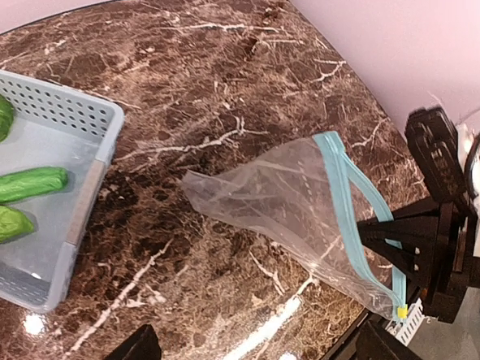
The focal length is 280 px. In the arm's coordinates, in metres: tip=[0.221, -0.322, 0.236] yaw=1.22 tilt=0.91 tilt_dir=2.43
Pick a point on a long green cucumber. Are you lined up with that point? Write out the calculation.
Long green cucumber: at (19, 186)
Where the gripper would land, going straight down: (175, 316)
Offset right in the image ≈ -0.194 m
Offset up in the image ≈ 0.111 m
Image right, in the arm's axes = (cos(yaw), sin(yaw)) = (cos(1.22), sin(1.22)) = (0.344, 0.939)
Image up, in the arm's axes = (-sin(yaw), cos(yaw)) = (-0.939, 0.344)
Move = offset right × image right + offset up × image up = -0.194 × (0.344, 0.939) + 0.111 × (-0.939, 0.344) = (-0.171, -0.144) m
Target = tip + move = (0.221, -0.322) + (-0.171, -0.144) = (0.050, -0.466) m
Distance to move = √((-0.171)² + (-0.144)²) = 0.224 m
Lined up (within 0.02 m)? 0.224 ≥ 0.02, so no
